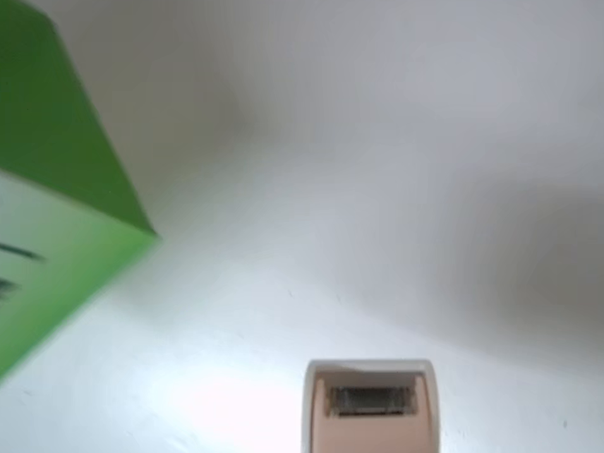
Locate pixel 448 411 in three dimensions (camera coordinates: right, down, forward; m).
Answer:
(0.075, 0.088, 0.200)

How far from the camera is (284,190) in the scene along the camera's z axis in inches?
9.07

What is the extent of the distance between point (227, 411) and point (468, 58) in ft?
0.697

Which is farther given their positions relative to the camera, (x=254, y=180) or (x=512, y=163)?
(x=254, y=180)

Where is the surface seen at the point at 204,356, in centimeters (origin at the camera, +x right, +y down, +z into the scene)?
(-5.0, 6.5, 23.2)

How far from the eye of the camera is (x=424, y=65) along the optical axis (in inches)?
8.69

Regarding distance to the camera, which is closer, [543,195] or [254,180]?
[543,195]

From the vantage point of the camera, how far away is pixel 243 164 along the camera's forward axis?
0.778 ft

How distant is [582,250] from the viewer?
19.3 cm

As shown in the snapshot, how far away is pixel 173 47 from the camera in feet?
0.830

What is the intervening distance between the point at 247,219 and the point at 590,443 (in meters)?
0.204

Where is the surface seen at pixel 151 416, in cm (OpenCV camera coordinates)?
(-7.9, 9.7, 23.5)

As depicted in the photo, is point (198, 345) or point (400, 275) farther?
point (198, 345)

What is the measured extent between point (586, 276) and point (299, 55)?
0.595 ft

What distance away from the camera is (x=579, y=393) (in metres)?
0.186

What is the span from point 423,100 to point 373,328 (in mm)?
113

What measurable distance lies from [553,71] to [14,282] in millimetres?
237

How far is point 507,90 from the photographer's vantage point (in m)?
0.210

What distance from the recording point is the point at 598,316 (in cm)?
18.8

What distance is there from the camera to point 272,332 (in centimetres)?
22.4

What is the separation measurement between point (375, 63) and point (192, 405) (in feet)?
0.638
